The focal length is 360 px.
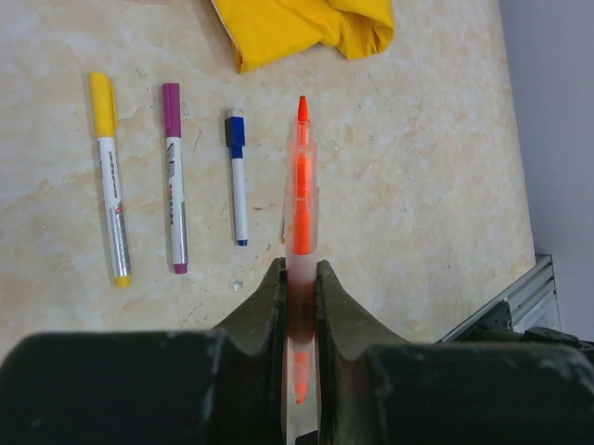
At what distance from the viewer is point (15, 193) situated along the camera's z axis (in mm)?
213

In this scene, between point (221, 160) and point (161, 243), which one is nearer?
point (161, 243)

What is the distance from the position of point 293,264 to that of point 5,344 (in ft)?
0.67

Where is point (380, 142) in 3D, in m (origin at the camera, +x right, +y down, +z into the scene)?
(0.089, -0.092, 0.412)

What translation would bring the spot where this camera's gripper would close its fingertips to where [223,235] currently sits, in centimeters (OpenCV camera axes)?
(-6.4, -1.0, 14.3)

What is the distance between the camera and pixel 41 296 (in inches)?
8.60

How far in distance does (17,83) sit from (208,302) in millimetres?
188

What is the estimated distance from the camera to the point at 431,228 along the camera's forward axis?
1.532ft

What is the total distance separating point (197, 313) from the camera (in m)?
0.28

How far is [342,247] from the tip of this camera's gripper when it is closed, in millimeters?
227

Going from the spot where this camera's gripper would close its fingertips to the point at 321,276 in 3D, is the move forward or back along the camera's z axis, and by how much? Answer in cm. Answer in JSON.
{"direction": "back", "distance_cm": 2.9}

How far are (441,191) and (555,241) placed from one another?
0.37 meters

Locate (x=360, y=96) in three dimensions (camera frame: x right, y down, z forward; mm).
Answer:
(64, -138, 396)

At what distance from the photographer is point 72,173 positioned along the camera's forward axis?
0.23 m

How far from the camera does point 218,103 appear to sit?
0.29 meters

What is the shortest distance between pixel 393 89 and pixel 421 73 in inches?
2.69

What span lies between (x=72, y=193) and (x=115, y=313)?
84 millimetres

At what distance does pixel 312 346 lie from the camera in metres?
0.13

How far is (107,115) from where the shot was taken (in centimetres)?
23.5

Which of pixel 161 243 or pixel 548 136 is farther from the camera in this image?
pixel 548 136

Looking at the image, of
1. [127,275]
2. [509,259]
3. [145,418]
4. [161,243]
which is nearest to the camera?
[145,418]

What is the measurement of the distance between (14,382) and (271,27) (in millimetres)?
310

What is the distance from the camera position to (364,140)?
0.40m

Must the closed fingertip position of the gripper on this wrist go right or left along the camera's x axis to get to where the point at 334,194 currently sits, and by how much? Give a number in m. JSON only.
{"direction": "right", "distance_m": 0.032}

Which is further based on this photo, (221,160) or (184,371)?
(221,160)

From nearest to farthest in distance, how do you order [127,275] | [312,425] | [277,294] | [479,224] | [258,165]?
[277,294] < [127,275] < [258,165] < [312,425] < [479,224]

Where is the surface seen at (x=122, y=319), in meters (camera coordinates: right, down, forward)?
(-0.122, 0.066, 0.245)
